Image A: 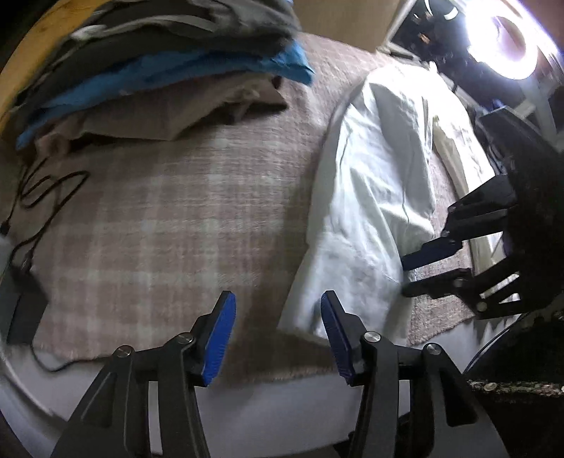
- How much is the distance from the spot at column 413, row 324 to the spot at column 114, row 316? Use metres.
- 0.271 meters.
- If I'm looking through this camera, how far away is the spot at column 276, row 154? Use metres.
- 0.196 meters.
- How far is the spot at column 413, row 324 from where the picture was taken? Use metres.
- 0.175 meters.
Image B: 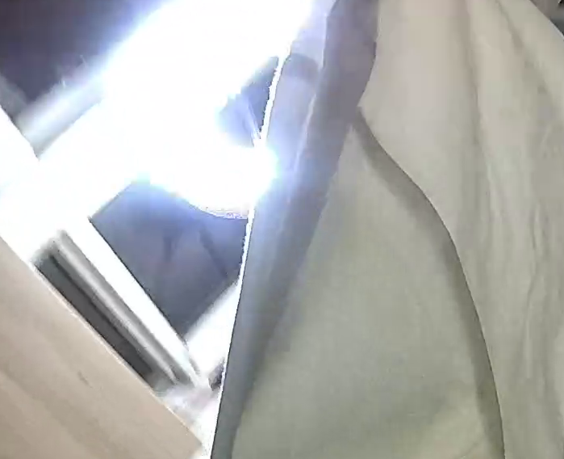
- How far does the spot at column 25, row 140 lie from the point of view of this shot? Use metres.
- 0.659 meters.
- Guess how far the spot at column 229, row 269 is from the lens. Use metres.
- 0.917 meters.
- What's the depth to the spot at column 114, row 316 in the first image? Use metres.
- 0.128 meters.
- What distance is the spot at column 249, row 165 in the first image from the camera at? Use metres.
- 0.187 meters.
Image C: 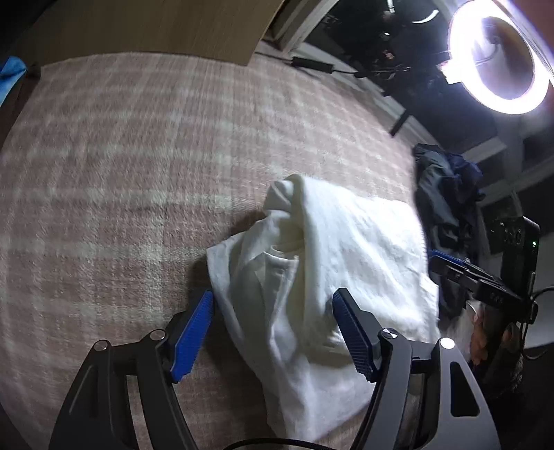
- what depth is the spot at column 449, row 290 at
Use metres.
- 0.257 meters.
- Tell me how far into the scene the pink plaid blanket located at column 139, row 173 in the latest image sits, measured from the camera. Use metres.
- 0.127 meters.
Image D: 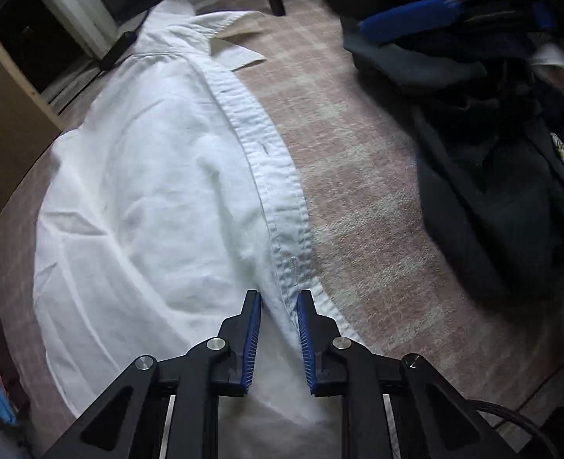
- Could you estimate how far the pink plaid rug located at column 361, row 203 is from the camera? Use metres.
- 0.148 meters.
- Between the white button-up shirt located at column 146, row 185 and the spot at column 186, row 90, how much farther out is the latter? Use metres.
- 0.023 meters.
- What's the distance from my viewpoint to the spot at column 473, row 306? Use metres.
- 0.126 meters.
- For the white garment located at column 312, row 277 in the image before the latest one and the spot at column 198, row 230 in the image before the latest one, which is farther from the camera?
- The spot at column 198, row 230 in the image before the latest one.
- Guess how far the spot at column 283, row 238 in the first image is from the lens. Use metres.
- 0.174 meters.
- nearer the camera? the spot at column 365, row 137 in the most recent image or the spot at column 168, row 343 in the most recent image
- The spot at column 168, row 343 in the most recent image.
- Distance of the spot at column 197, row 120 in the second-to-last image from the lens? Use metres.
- 0.160 meters.
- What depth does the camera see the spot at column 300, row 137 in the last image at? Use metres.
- 0.161 meters.
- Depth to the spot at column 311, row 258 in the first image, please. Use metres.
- 0.146 meters.
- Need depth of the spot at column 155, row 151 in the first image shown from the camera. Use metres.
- 0.172 meters.
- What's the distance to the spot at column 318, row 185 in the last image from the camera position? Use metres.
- 0.152 meters.
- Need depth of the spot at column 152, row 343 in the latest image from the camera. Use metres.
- 0.112 meters.
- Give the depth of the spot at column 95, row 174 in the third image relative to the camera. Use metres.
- 0.109 meters.
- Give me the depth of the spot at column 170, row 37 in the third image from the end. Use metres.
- 0.675 meters.
